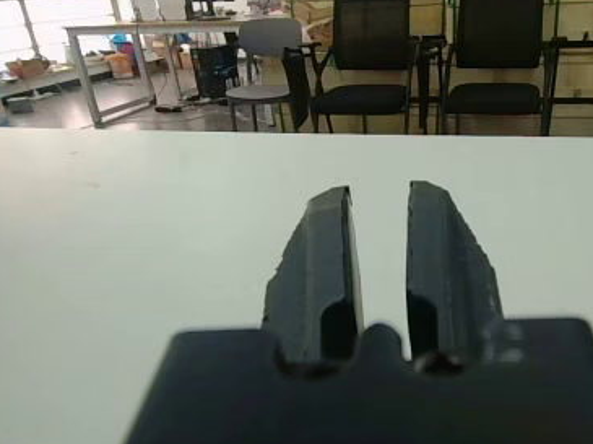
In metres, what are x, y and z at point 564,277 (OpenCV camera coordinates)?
(0.172, 0.036, 0.288)

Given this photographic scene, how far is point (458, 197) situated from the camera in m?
0.416

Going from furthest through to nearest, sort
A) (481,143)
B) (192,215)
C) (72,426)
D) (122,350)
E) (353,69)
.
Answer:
(353,69)
(481,143)
(192,215)
(122,350)
(72,426)

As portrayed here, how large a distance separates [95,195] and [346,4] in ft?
8.698

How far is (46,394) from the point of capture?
0.885ft

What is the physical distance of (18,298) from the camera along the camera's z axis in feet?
1.178

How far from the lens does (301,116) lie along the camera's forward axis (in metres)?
2.706

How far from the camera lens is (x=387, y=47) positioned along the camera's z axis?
8.782ft

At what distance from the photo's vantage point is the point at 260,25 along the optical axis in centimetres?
284.8

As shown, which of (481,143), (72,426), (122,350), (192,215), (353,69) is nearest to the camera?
(72,426)

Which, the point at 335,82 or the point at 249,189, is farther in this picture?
the point at 335,82

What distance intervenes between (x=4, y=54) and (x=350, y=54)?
9.602ft

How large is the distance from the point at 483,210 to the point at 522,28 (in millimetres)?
2466

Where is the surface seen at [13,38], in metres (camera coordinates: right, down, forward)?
(-2.192, -1.451, 4.254)

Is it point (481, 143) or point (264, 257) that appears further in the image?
point (481, 143)

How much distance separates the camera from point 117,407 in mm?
253

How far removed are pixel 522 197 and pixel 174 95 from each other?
4.584 metres

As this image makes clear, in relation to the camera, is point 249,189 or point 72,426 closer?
point 72,426

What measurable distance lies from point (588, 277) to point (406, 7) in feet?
8.900

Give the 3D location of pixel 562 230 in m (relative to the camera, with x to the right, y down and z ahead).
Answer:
(0.203, 0.007, 0.341)

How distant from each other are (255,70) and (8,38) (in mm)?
2262

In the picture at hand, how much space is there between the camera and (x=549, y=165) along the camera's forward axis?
46.2cm

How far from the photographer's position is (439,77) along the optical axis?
256.3 centimetres
